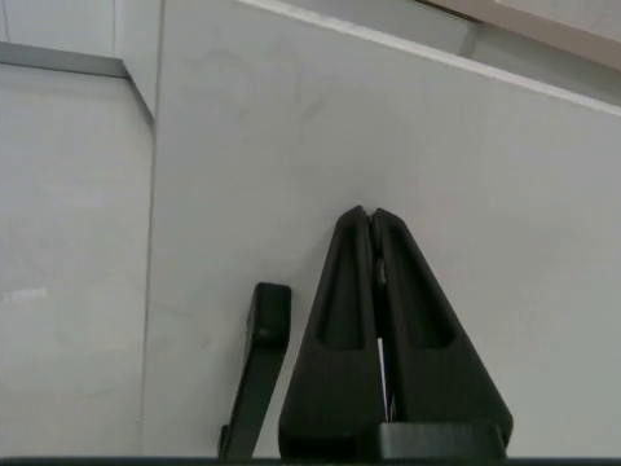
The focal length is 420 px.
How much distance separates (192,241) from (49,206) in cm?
129.9

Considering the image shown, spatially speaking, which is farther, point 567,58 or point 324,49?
point 567,58

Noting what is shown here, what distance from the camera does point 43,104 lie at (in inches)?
69.06

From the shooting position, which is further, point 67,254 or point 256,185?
point 67,254

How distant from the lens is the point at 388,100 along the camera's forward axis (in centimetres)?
10.0

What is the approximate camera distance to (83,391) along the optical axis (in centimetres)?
78.4

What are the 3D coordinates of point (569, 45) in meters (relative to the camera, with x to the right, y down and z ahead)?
(0.222, -0.160, 0.338)

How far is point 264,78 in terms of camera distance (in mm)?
95

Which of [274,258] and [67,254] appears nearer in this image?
[274,258]

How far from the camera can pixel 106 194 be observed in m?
1.313

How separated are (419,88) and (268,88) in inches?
1.42

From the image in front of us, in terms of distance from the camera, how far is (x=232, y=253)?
112mm

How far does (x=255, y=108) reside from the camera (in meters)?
0.097

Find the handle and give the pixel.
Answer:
[258,369]

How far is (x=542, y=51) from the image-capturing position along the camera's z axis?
368mm

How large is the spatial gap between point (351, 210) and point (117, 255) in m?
1.106

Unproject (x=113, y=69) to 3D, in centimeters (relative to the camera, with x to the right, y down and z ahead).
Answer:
(-91.2, -76.2, 201.6)

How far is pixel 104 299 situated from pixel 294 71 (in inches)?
39.39
